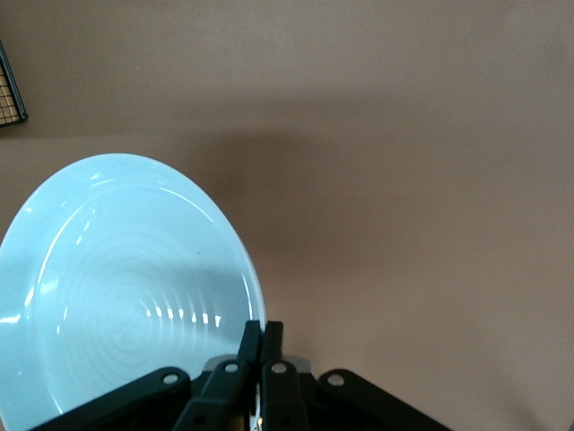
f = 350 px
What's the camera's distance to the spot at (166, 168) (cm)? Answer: 17.5 centimeters, roughly.
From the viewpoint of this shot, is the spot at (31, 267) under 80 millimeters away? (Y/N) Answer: N
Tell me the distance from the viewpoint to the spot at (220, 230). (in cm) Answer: 18.1 centimeters or so.
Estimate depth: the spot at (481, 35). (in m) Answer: I'd say 0.474 meters.
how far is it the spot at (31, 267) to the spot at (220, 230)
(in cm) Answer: approx 11.0 centimeters
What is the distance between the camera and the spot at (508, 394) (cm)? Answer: Looks like 78.9 centimeters.
